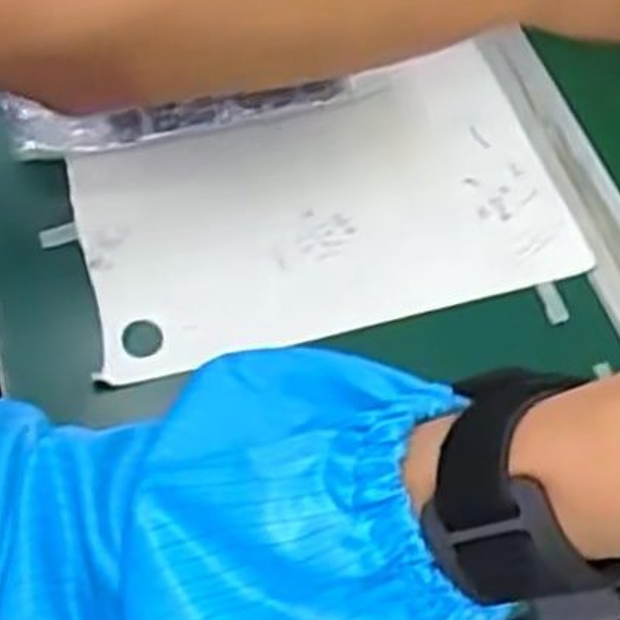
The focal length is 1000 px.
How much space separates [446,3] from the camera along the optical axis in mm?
487

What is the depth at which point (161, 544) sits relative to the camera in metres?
0.28

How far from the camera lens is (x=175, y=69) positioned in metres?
0.45

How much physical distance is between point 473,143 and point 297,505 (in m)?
0.34

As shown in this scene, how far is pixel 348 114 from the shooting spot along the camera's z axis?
0.55 meters

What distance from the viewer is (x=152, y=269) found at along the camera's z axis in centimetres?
50.1

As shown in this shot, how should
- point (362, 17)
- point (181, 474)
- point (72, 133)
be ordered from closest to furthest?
point (181, 474)
point (362, 17)
point (72, 133)

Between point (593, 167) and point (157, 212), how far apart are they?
25.1 cm

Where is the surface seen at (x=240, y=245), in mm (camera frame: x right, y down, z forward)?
(-36, -34, 509)

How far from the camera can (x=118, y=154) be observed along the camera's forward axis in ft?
1.71

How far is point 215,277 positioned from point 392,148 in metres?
0.13

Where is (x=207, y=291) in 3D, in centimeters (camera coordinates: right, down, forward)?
(-5.1, -1.0, 49.5)

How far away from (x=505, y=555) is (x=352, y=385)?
0.07 m

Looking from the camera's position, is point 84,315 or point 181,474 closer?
point 181,474

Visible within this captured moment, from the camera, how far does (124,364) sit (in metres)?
0.48

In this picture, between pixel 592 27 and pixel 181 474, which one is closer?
pixel 181 474

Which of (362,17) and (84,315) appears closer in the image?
(362,17)

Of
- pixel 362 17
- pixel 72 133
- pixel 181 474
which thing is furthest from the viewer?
pixel 72 133

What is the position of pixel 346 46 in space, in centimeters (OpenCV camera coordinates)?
(1.8, -13.1, 48.3)

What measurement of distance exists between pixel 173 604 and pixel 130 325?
230 millimetres

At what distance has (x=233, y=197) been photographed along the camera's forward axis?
0.52m

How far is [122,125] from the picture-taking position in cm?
51.2

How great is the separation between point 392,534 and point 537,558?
0.04 m
